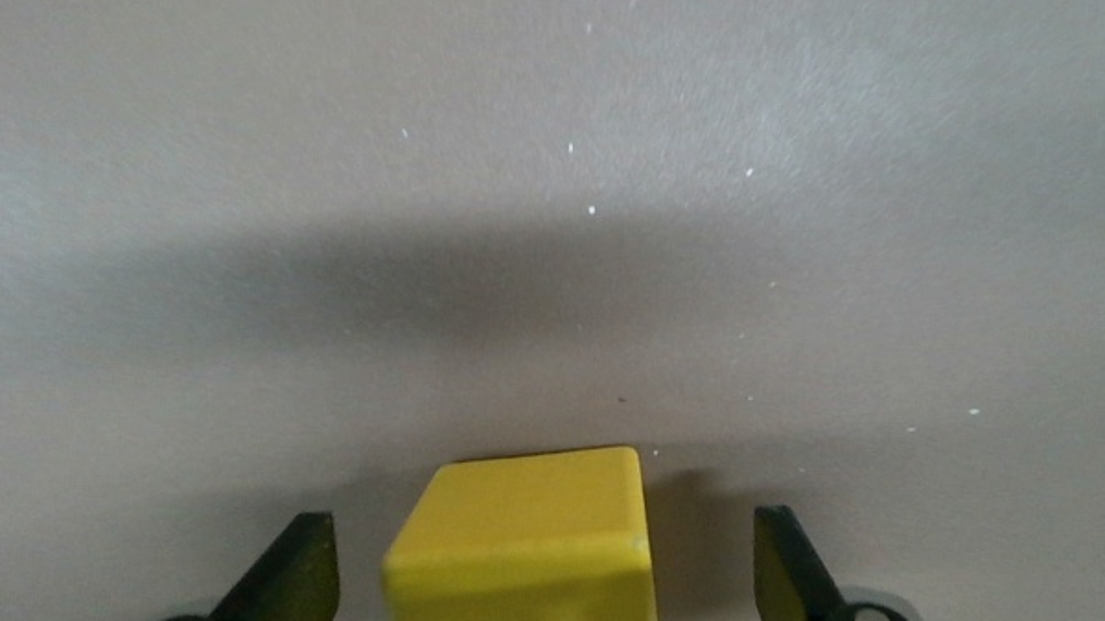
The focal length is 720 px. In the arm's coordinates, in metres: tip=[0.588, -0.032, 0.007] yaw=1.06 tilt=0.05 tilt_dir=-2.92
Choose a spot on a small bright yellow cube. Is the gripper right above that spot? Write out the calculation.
Small bright yellow cube: at (523, 581)
Going straight down, the gripper lands at: (546, 529)
Gap right in the picture ≈ -0.001 m
Gap up in the picture ≈ 0.004 m
Picture right, in the arm's axes = (cos(yaw), sin(yaw)) = (cos(1.06), sin(1.06)) = (0.489, 0.872)
Picture up, in the arm's axes = (-sin(yaw), cos(yaw)) = (-0.872, 0.489)
Move = gap right × picture right + gap up × picture up = -0.001 × (0.489, 0.872) + 0.004 × (-0.872, 0.489) = (-0.004, 0.001) m
New position = tip + move = (0.588, -0.032) + (-0.004, 0.001) = (0.584, -0.031) m
Length of the move = √((-0.004)² + 0.001²) = 0.004 m
Lined up (within 0.02 m)? 0.004 < 0.02, so yes
